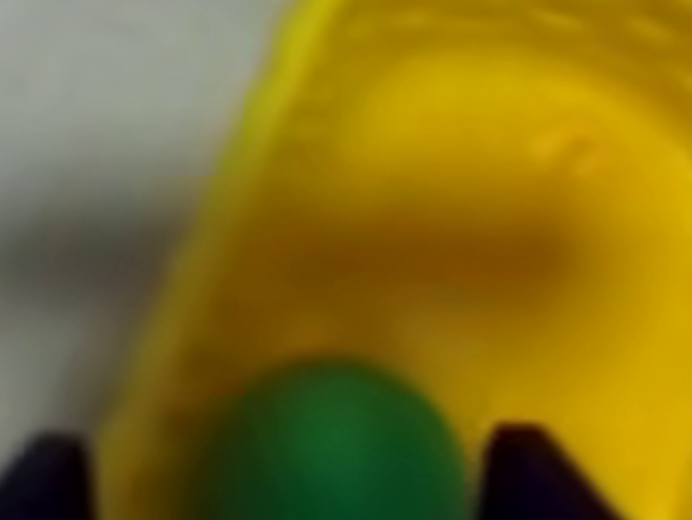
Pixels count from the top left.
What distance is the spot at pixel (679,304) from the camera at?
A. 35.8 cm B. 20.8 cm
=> A. 35.8 cm
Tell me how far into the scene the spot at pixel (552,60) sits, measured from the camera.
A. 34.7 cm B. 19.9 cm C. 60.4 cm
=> A. 34.7 cm
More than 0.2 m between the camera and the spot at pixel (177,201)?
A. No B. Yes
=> B. Yes
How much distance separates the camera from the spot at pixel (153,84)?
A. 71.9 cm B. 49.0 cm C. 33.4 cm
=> C. 33.4 cm
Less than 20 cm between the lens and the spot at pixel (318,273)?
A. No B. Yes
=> A. No
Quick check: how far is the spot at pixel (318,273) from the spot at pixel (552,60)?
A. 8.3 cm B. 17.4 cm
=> A. 8.3 cm
